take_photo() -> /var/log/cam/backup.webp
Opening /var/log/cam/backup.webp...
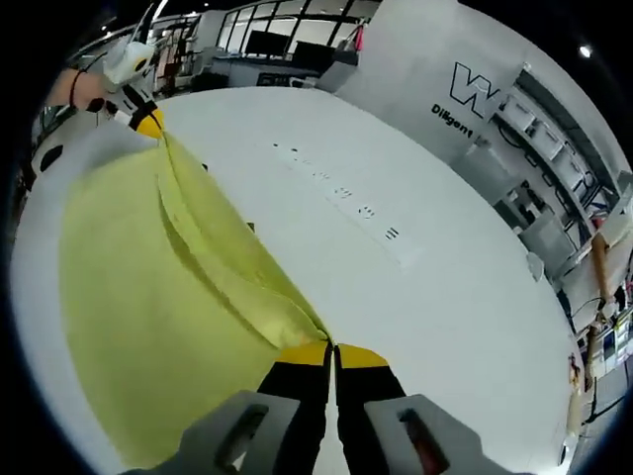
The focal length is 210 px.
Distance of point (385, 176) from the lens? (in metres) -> around 0.35 metres
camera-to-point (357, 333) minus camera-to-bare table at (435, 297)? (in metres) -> around -0.05 metres
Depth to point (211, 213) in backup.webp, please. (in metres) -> around 0.18 metres
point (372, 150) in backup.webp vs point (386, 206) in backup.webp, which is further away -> point (372, 150) in backup.webp
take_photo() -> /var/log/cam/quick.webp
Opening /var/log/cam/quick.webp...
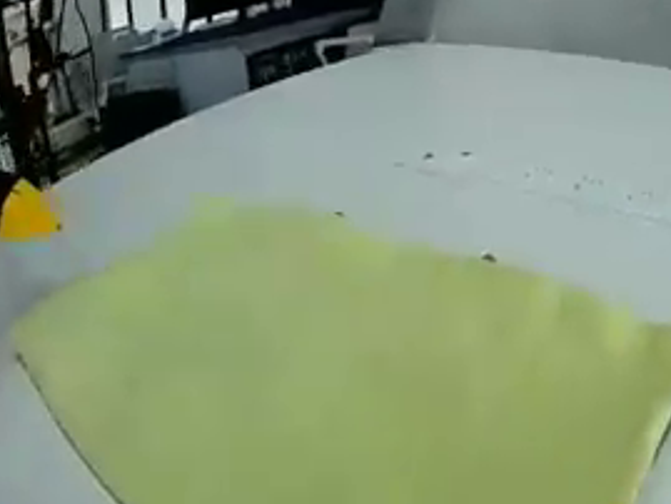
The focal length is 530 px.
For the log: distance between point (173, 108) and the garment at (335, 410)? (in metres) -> around 2.58 metres
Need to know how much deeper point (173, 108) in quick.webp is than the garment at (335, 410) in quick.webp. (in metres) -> around 2.31 metres
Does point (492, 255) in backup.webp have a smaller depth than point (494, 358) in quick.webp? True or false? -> false
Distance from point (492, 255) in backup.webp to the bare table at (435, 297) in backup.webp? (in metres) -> around 0.26 metres
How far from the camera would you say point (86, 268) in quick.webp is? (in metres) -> around 0.40 metres
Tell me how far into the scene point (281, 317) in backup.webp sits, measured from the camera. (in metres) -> around 0.13 metres
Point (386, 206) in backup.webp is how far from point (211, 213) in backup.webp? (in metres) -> around 0.23 metres
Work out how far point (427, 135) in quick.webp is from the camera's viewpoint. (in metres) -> around 0.51 metres
